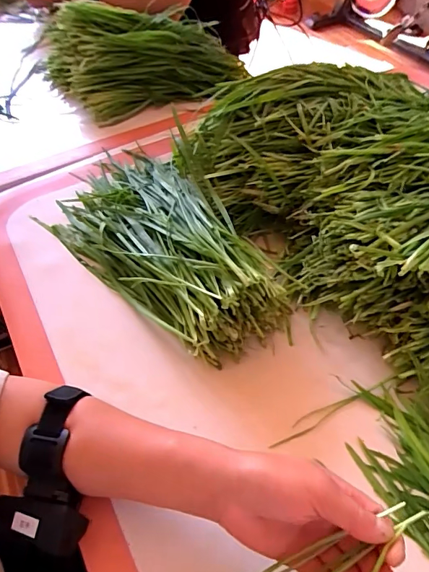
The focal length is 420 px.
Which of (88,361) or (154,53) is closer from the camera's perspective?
(88,361)

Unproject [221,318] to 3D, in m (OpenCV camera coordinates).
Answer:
(0.006, 0.030, 0.385)

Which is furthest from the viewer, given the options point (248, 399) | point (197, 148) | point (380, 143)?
point (197, 148)

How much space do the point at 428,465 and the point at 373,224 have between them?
0.702ft

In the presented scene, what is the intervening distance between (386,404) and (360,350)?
58 millimetres

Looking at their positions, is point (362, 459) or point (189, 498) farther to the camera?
point (362, 459)

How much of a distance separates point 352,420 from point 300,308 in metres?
0.126

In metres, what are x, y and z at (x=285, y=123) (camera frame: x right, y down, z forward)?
(0.082, -0.188, 0.498)

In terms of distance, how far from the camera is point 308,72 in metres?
0.526

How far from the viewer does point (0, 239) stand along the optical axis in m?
0.521

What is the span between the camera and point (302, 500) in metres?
0.273

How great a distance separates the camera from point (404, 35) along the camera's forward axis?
2244 mm

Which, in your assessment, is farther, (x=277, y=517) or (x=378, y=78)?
(x=378, y=78)

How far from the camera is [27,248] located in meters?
0.518

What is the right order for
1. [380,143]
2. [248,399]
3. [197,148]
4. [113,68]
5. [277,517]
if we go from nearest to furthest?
[277,517], [248,399], [380,143], [197,148], [113,68]

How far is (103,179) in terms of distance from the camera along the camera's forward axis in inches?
22.74

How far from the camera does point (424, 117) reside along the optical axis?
1.648 feet

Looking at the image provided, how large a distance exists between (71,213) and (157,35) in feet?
1.150

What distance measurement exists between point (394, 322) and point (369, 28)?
2.473 metres

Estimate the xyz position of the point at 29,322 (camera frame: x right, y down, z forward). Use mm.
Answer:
(-215, 42, 488)

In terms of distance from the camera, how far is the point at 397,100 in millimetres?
532

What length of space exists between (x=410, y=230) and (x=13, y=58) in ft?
3.066

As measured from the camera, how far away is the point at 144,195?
0.517 meters
